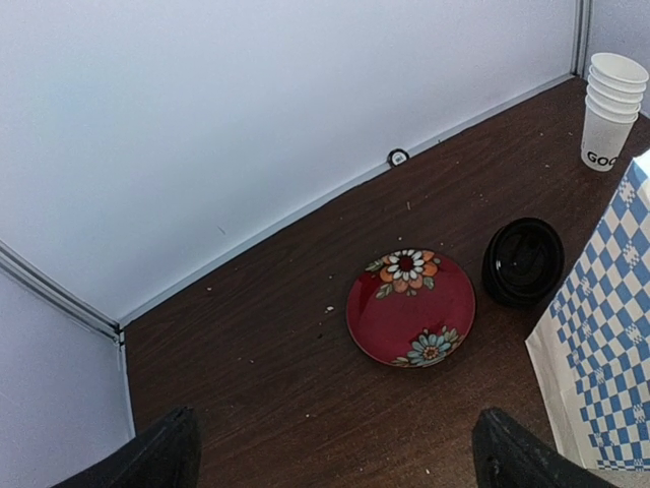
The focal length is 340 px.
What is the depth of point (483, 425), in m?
0.087
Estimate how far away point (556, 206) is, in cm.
42.5
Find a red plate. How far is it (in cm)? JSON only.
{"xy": [411, 302], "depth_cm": 41.0}
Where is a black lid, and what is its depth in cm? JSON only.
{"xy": [524, 253], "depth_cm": 33.7}
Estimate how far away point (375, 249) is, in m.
0.478
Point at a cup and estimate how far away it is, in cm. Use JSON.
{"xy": [605, 131], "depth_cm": 36.9}
